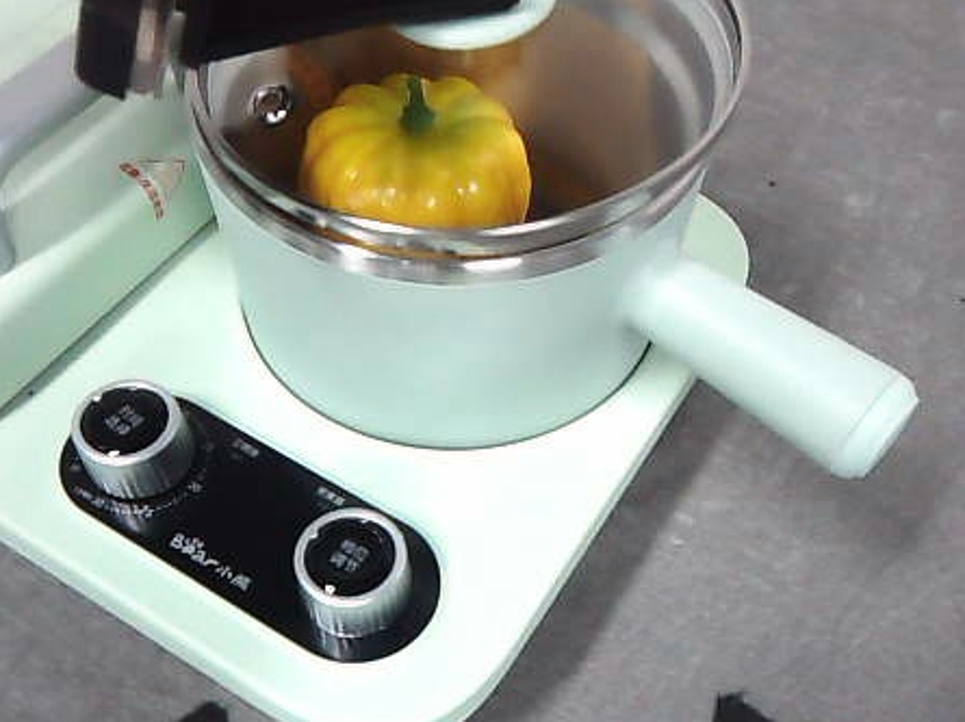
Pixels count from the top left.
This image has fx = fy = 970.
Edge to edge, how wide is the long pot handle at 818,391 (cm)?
Probably around 2.8 centimetres.
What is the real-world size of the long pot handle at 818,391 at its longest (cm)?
8.0 centimetres, roughly.
